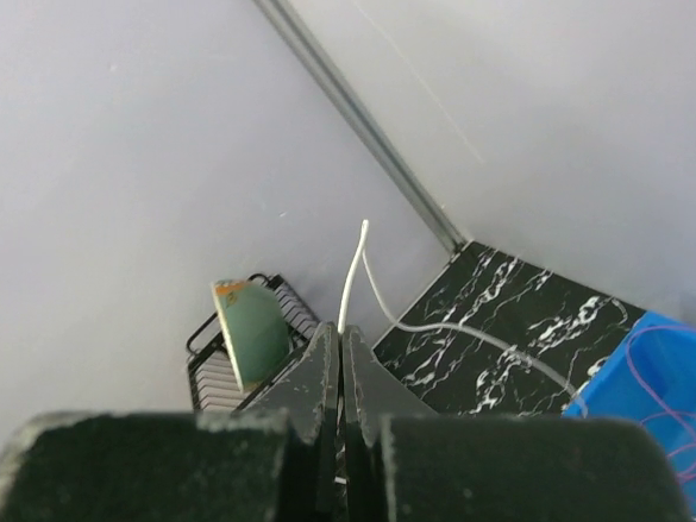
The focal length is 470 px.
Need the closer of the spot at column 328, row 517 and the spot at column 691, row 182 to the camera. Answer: the spot at column 328, row 517
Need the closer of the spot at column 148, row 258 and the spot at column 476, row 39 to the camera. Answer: the spot at column 476, row 39
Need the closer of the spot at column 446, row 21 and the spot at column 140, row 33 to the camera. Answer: the spot at column 446, row 21
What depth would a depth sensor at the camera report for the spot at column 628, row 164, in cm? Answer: roughly 38.9cm
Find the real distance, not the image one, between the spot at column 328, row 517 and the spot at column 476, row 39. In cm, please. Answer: roughly 42.9cm
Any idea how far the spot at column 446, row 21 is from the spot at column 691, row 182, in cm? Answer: roughly 24.2cm
